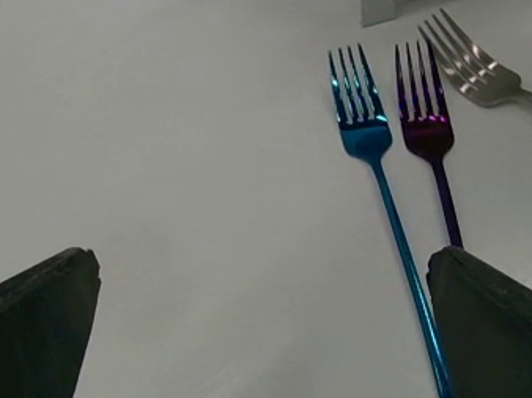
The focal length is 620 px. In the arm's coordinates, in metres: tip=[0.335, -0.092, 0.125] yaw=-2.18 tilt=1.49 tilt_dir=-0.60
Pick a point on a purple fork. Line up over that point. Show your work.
Purple fork: pixel (428, 136)
Going straight down, the gripper lands at: (321, 394)
Error right in the picture ≈ 0.057 m
Error up in the picture ≈ 0.118 m
Picture right, in the arm's axes = (cos(yaw), sin(yaw)) = (cos(-2.18), sin(-2.18)) = (-0.572, -0.820)
Picture up, in the arm's axes = (-sin(yaw), cos(yaw)) = (0.820, -0.572)
Move = error right × picture right + error up × picture up = 0.057 × (-0.572, -0.820) + 0.118 × (0.820, -0.572) = (0.064, -0.114) m
New position = tip + move = (0.335, -0.092) + (0.064, -0.114) = (0.399, -0.206) m
Length of the move = √(0.064² + (-0.114)²) = 0.131 m
Lined up already (within 0.02 m)? 0.131 ≥ 0.02, so no
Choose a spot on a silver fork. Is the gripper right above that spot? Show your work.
Silver fork: pixel (488, 82)
Going straight down, the gripper lands at: (321, 394)
Error right in the picture ≈ 0.090 m
Error up in the picture ≈ 0.147 m
Picture right, in the arm's axes = (cos(yaw), sin(yaw)) = (cos(-2.18), sin(-2.18)) = (-0.572, -0.820)
Picture up, in the arm's axes = (-sin(yaw), cos(yaw)) = (0.820, -0.572)
Move = error right × picture right + error up × picture up = 0.090 × (-0.572, -0.820) + 0.147 × (0.820, -0.572) = (0.069, -0.158) m
New position = tip + move = (0.335, -0.092) + (0.069, -0.158) = (0.404, -0.250) m
Length of the move = √(0.069² + (-0.158)²) = 0.172 m
Lined up (within 0.02 m)? 0.172 ≥ 0.02, so no
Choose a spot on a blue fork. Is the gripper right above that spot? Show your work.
Blue fork: pixel (365, 132)
Going straight down, the gripper lands at: (321, 394)
Error right in the picture ≈ 0.027 m
Error up in the picture ≈ 0.122 m
Picture right, in the arm's axes = (cos(yaw), sin(yaw)) = (cos(-2.18), sin(-2.18)) = (-0.572, -0.820)
Picture up, in the arm's axes = (-sin(yaw), cos(yaw)) = (0.820, -0.572)
Move = error right × picture right + error up × picture up = 0.027 × (-0.572, -0.820) + 0.122 × (0.820, -0.572) = (0.085, -0.092) m
New position = tip + move = (0.335, -0.092) + (0.085, -0.092) = (0.420, -0.184) m
Length of the move = √(0.085² + (-0.092)²) = 0.125 m
Lined up (within 0.02 m)? 0.125 ≥ 0.02, so no
